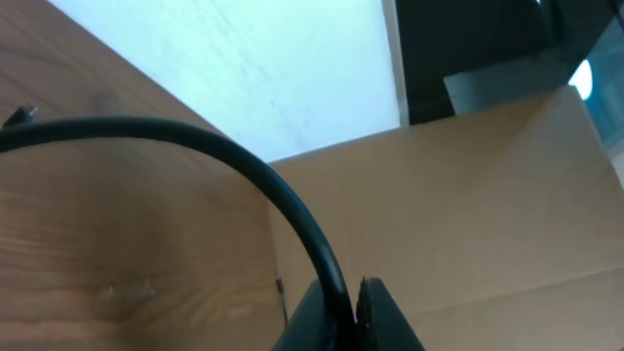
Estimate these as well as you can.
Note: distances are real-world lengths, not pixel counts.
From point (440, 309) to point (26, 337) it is 0.716 meters.
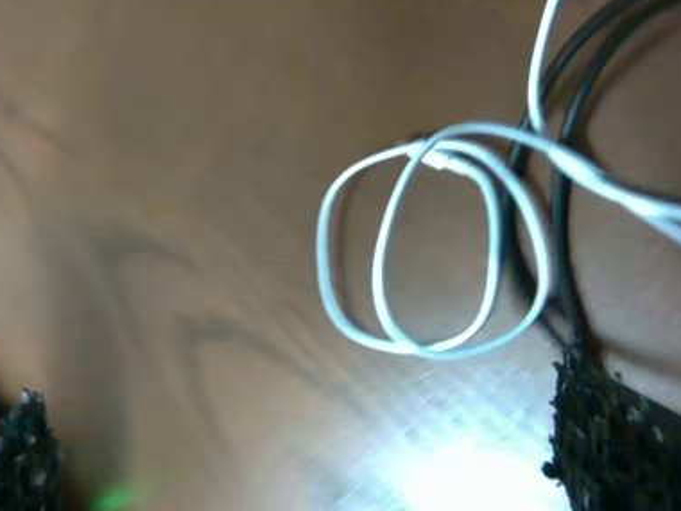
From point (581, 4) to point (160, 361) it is 0.267 meters.
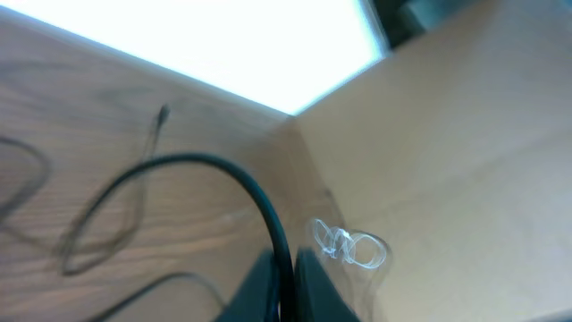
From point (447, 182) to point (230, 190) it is 0.620 meters.
